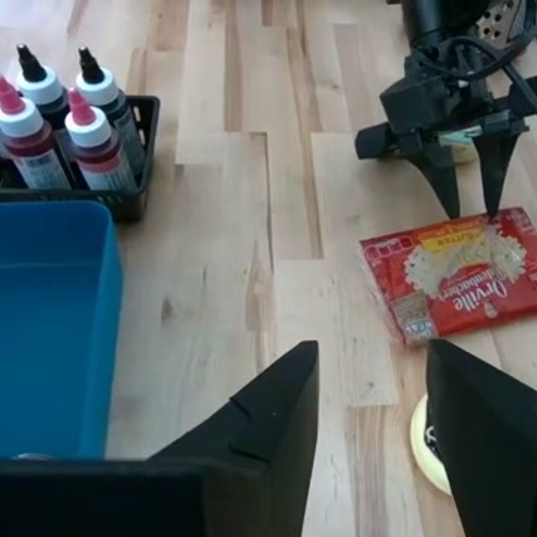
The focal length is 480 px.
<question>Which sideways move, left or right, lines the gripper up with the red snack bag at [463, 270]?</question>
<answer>right</answer>
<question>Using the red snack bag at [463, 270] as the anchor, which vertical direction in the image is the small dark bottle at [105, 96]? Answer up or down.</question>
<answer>up</answer>
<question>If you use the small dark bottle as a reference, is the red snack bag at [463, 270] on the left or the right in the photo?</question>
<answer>right</answer>
